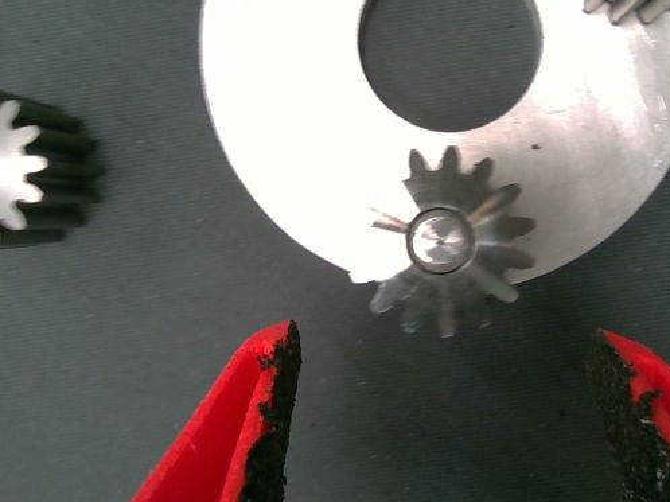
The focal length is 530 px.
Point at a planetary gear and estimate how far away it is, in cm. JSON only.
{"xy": [463, 233], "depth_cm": 12.1}
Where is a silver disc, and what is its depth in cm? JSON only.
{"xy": [316, 148], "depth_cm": 14.6}
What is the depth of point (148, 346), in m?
0.154
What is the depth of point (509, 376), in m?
0.151
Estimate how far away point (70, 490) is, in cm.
15.5
